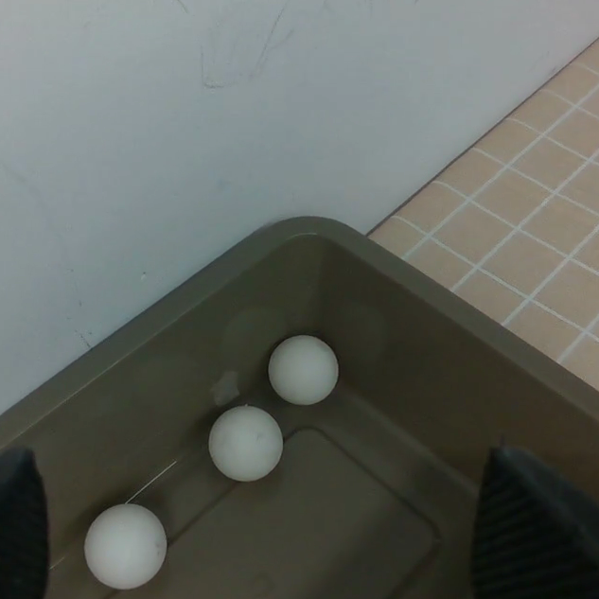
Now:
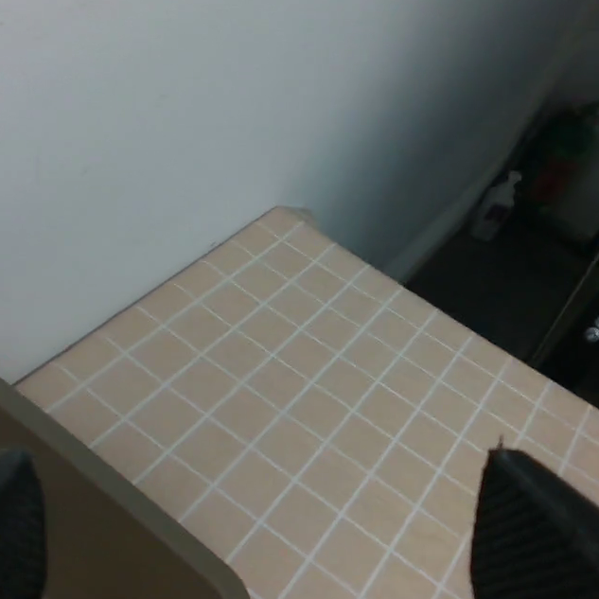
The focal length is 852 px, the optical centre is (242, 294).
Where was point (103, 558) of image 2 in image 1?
[480, 406]
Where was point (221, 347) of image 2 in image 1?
[577, 183]
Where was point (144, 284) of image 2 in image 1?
[483, 123]
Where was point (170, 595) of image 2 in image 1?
[560, 442]
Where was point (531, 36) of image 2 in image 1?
out of view
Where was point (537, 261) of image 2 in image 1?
out of view
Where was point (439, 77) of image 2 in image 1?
out of view
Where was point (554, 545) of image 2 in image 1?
on the gripper
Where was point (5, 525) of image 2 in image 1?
on the gripper
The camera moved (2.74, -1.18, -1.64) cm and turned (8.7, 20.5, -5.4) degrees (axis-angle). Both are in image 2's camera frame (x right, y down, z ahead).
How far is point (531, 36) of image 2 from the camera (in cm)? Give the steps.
In image 1: out of view, so can't triangulate
Estimated depth ≈ 128.8 cm
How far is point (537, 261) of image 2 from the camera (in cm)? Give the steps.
In image 1: out of view, so can't triangulate
Estimated depth ≈ 221.9 cm
